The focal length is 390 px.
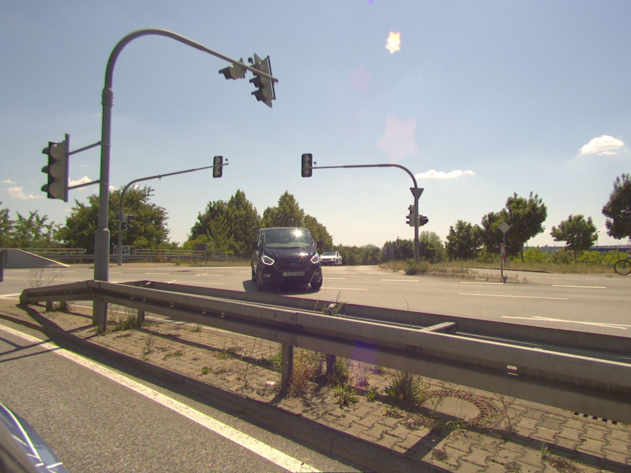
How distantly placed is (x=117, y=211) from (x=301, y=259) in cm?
2574

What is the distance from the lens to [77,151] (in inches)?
309

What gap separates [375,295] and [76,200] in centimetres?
3162

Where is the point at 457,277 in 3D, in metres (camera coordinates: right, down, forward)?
(5.67, 1.61, 15.47)

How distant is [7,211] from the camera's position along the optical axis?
30693mm

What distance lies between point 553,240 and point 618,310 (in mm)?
46827

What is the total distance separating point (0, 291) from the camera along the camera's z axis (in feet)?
43.0

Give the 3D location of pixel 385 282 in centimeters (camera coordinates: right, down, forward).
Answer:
(266, 166, 1469)

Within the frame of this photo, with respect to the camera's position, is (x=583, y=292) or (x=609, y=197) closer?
(x=583, y=292)

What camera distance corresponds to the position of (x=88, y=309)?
8.94 metres

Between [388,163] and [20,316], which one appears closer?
[20,316]

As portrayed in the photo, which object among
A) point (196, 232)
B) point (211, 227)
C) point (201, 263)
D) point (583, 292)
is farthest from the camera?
point (196, 232)

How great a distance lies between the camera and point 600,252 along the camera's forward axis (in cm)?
6021

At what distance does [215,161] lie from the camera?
25.3 meters

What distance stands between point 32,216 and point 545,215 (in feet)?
158

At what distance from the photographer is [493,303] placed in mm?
9280

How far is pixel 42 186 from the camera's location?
821 centimetres

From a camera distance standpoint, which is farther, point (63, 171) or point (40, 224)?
point (40, 224)

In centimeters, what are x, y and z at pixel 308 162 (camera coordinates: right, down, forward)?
(-41, -426, 2322)

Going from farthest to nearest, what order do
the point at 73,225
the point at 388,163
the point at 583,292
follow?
the point at 73,225, the point at 388,163, the point at 583,292

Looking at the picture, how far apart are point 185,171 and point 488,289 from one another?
20.4 metres

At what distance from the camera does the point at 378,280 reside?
49.8 feet

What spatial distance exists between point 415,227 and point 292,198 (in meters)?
27.9
